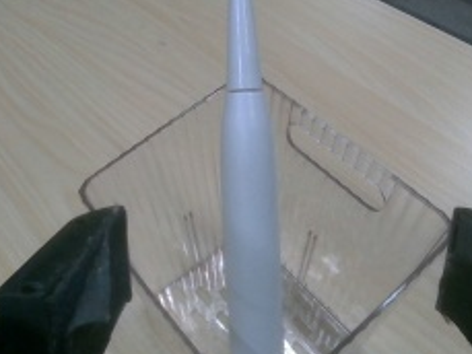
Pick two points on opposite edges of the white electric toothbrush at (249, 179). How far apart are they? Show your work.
Actual span ≈ 2.2 cm
Edge pixels: (220, 181), (274, 178)
Span in pixels = √((274 − 220)² + (181 − 178)²) = 54 px
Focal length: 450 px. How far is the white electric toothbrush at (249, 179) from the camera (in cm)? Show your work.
Distance = focal length × actual span ÷ span in pixels = 450 × 2.2 ÷ 54 = 18.3 cm
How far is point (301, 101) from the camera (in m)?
0.354
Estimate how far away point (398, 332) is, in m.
0.246
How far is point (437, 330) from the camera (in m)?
0.246
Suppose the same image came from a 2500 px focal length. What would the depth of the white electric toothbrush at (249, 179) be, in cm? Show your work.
Distance = focal length × actual span ÷ span in pixels = 2500 × 2.2 ÷ 54 = 101.9 cm
